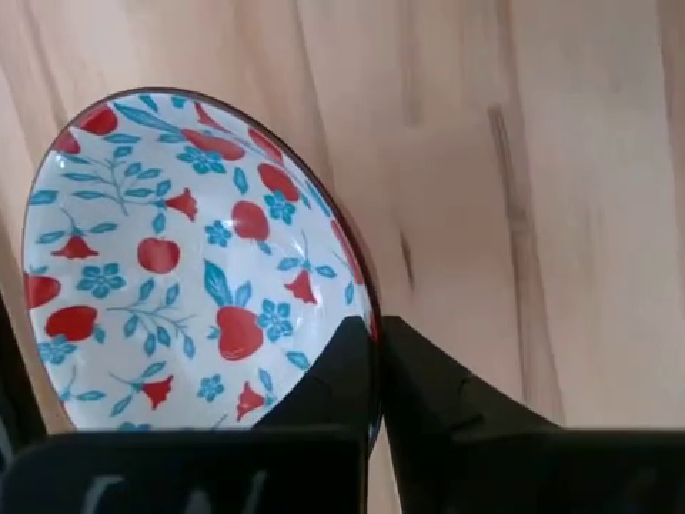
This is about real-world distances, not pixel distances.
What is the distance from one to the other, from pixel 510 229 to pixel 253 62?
0.337 ft

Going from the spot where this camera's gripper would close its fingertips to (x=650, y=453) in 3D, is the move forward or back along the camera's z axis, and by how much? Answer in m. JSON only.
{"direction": "back", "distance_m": 0.075}

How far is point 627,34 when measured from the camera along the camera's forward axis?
0.439ft

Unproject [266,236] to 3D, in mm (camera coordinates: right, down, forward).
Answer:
(-24, -6, 143)

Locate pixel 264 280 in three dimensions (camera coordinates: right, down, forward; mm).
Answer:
(-25, 8, 147)

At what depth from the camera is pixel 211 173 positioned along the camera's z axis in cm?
13.8

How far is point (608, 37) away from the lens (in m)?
0.135

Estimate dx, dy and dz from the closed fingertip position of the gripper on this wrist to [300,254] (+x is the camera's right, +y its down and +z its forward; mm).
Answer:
(-21, -21, 29)

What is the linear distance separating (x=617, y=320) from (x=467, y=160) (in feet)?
0.232

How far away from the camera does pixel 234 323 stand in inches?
5.98

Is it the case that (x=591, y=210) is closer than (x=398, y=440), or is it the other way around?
(x=398, y=440)

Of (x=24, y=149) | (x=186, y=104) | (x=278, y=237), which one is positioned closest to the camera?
(x=186, y=104)

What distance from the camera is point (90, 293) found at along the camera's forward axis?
0.147 metres

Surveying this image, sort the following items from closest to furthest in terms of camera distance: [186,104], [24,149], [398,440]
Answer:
[398,440] < [186,104] < [24,149]

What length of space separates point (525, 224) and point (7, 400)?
9.19 inches

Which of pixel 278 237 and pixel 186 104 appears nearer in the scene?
pixel 186 104

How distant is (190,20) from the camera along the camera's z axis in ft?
0.523

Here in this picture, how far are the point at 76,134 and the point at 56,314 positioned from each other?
2.22 inches

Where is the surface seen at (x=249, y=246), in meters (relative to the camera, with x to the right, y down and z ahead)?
(-0.030, -0.003, 0.146)

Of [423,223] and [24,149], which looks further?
[24,149]

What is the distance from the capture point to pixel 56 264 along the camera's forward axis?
5.59 inches

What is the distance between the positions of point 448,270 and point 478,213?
21 millimetres

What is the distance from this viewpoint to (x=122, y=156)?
0.445 ft

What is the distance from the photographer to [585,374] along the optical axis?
154 mm

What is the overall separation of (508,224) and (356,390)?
101 mm

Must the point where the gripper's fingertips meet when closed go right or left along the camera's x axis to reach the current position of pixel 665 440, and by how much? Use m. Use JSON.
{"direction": "right", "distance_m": 0.017}

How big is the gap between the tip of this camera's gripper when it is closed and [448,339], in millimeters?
60
